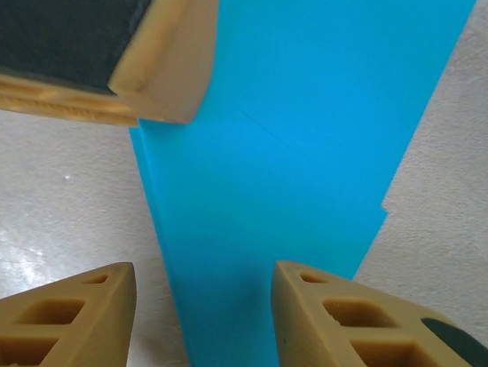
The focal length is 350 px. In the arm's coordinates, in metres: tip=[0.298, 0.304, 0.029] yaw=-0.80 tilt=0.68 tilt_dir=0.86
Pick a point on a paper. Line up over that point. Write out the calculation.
Paper: pixel (310, 118)
Going straight down, the gripper lands at: (208, 270)
Offset right in the image ≈ 0.033 m
Offset up in the image ≈ 0.047 m
Image right, in the arm's axes = (cos(yaw), sin(yaw)) = (cos(-0.80), sin(-0.80)) = (0.697, -0.717)
Image up, in the arm's axes = (-sin(yaw), cos(yaw)) = (0.717, 0.697)
Move = offset right × image right + offset up × image up = 0.033 × (0.697, -0.717) + 0.047 × (0.717, 0.697) = (0.057, 0.009) m
Target = tip + move = (0.298, 0.304) + (0.057, 0.009) = (0.355, 0.313) m
Distance to move = √(0.057² + 0.009²) = 0.058 m
Already lined up (within 0.02 m)? 0.058 ≥ 0.02, so no
